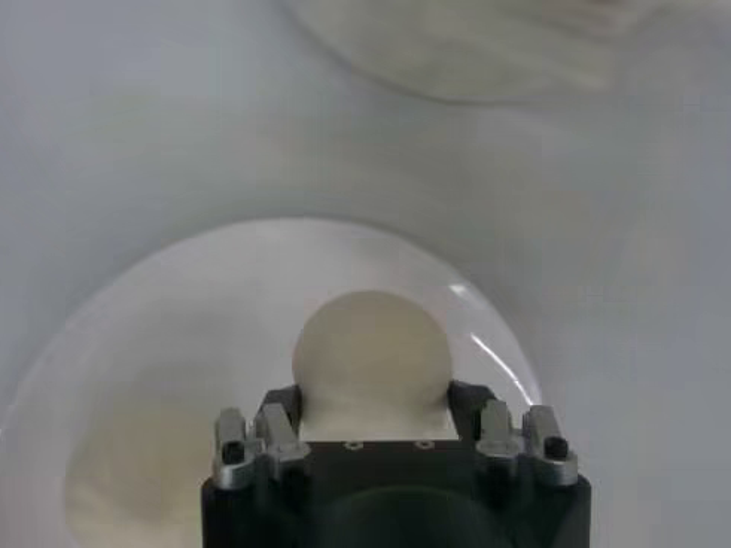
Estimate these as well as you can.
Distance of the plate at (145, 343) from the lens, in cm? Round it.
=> 25
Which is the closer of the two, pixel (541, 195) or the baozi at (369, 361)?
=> baozi at (369, 361)
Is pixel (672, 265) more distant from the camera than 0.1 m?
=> yes
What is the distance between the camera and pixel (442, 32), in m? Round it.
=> 0.30
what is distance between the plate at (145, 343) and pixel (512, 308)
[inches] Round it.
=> 9
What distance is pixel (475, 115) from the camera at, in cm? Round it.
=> 31
